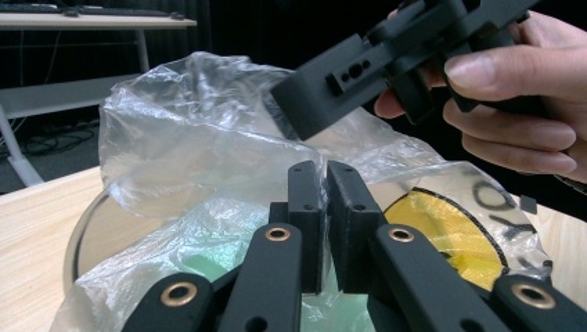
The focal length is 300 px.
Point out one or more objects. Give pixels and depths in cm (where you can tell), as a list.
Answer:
- bag (193,130): 17.2 cm
- yellow label (449,234)

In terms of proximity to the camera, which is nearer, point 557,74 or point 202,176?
point 557,74

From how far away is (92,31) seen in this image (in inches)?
74.58

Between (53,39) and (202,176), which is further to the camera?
(53,39)

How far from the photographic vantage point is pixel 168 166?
0.178 meters

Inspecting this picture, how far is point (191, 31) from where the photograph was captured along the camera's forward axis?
8.038 feet

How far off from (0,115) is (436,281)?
6.711ft

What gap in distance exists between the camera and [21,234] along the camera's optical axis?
12.73 inches

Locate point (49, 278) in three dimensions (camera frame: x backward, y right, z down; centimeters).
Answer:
(-28.0, -23.0, 10.6)

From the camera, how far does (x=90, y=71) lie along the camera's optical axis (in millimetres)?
1965

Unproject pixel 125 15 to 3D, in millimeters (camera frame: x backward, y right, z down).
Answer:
(-1692, -955, -854)

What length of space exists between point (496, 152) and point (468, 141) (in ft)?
0.055

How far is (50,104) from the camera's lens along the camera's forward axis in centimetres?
161.3

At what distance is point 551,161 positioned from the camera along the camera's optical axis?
0.532 ft

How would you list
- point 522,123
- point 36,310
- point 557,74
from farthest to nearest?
point 36,310 → point 522,123 → point 557,74

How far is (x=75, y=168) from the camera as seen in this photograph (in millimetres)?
1648

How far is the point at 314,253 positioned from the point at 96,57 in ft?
7.873

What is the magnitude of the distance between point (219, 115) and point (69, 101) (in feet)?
6.422
